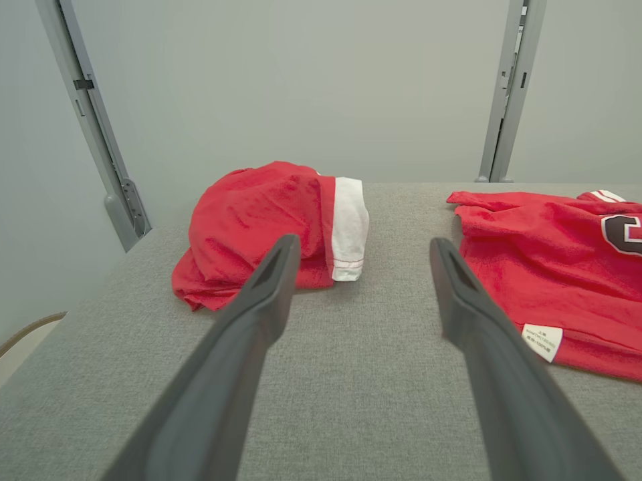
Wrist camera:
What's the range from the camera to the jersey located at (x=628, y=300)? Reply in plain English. The estimated depth of the jersey located at (x=628, y=300) from the camera is 25.0 cm.
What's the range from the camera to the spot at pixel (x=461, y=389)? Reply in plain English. The estimated depth of the spot at pixel (x=461, y=389) from the camera is 21.5 cm.
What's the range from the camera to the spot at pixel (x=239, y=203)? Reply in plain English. The estimated depth of the spot at pixel (x=239, y=203) from the camera is 31.2 cm.
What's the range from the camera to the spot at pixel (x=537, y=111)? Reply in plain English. The estimated depth of the spot at pixel (x=537, y=111) from the camera is 73.3 cm.
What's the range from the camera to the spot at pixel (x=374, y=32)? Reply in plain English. The estimated depth of the spot at pixel (x=374, y=32) from the camera is 69.4 cm.
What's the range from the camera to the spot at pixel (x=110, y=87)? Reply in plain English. The estimated depth of the spot at pixel (x=110, y=87) from the camera is 81.1 cm.
